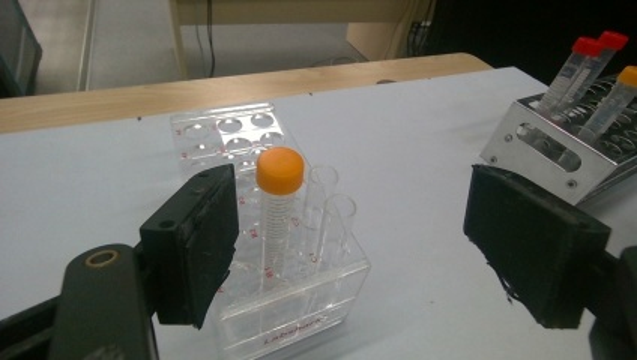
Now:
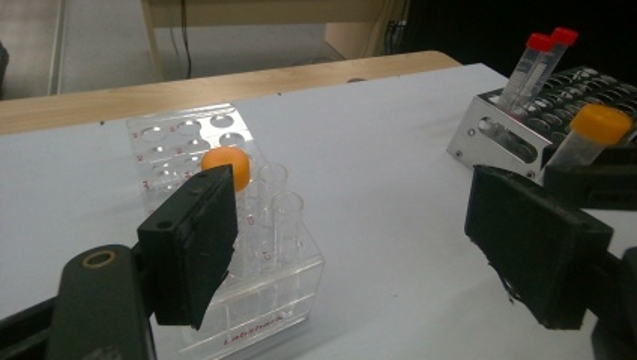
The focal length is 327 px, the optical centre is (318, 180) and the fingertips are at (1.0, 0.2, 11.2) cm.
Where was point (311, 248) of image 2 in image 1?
[356, 251]
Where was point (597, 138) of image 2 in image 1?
out of view
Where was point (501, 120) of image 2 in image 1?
[540, 126]
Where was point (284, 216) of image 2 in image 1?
[332, 219]
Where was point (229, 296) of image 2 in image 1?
[276, 297]
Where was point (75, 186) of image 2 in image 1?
[115, 181]
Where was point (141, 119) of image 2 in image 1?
[184, 116]
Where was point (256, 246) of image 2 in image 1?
[301, 248]
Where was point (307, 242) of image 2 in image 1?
[352, 245]
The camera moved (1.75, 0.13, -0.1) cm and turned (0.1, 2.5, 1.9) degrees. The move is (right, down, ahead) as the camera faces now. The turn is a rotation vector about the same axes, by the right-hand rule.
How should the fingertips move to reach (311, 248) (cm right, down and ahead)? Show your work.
Same point in image 1: (356, 251)
Lens distortion: small
Corrected for the turn = (356, 251) rotated by (-0.1, -2.5, -1.9) degrees = (344, 250)
Shift in x = 344 - 311 = 33 px
Pixels from centre = 344 - 318 = 26 px
Depth = (focal length · move right - pixels from centre · move ahead) / shift = (327 · 1.75 - 26 · (-0.1)) / 33 = (572.25 - (-2.6)) / 33 = 574.85 / 33 = 17.4 cm
Right of the camera = (x - centre x) · depth / focal length = (311 - 318) · 17.4 / 327 = -0.4 cm
Down from the camera = (y - centre y) · depth / focal length = (248 - 180) · 17.4 / 327 = 3.6 cm
From the fingertips = (right, down, depth) - fingertips = (-0.4, 3.6, 17.4) - (1.0, 0.2, 11.2) = (-1.4, 3.4, 6.2) cm
Is that point where the fingertips would close? no
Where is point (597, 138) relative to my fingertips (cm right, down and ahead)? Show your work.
Same point in image 1: out of view, so can't triangulate
Estimated depth ≈ 15.3 cm
Right of the camera = (x - centre x) · depth / focal length = (597 - 318) · 15.3 / 327 = 13.1 cm
Down from the camera = (y - centre y) · depth / focal length = (138 - 180) · 15.3 / 327 = -2.0 cm
From the fingertips = (right, down, depth) - fingertips = (13.1, -2.0, 15.3) - (1.0, 0.2, 11.2) = (12.1, -2.2, 4.1) cm
Is that point where the fingertips would close? no
